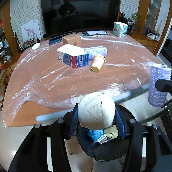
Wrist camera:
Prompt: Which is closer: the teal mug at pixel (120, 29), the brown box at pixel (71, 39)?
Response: the brown box

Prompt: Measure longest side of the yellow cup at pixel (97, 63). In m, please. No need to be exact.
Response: 0.05 m

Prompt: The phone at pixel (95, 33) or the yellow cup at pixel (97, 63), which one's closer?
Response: the yellow cup

